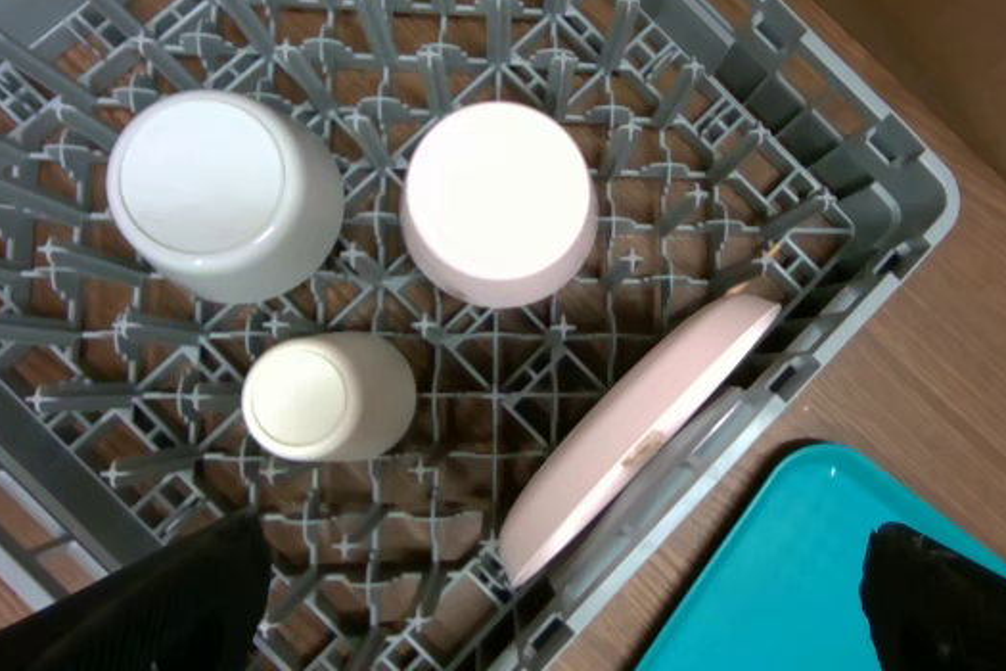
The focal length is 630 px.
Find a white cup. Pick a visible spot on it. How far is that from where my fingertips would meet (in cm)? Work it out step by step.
Where the fingertips would meet: at (563, 548), depth ≈ 9.5 cm
White cup: at (225, 179), depth ≈ 31.4 cm
Forward = object depth - fingertip depth = 31.4 - 9.5 = 21.9 cm
Right of the fingertips ≈ -17.4 cm
Down from the fingertips ≈ -10.9 cm
Straight-line distance = √(forward² + right² + down²) = √(21.9² + (-17.4)² + (-10.9)²) = 30.0 cm
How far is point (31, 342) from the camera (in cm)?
35.3
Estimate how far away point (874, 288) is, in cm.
33.8
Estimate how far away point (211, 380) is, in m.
0.382
